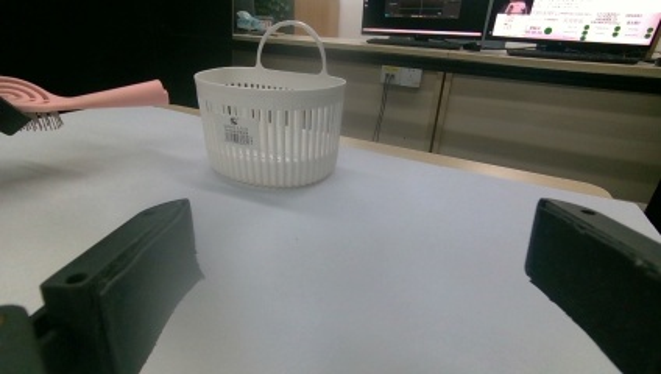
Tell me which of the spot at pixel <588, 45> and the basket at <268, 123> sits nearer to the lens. It's the basket at <268, 123>.
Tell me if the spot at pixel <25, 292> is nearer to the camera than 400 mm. yes
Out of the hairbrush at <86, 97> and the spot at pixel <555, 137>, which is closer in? The hairbrush at <86, 97> sits closer.
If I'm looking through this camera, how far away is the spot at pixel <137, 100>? The camera is 368 mm from the spot at pixel <137, 100>.
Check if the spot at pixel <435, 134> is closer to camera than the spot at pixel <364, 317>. no
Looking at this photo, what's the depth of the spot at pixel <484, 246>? It's 272 mm away.
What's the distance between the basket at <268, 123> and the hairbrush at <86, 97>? Somewhere around 200 mm.
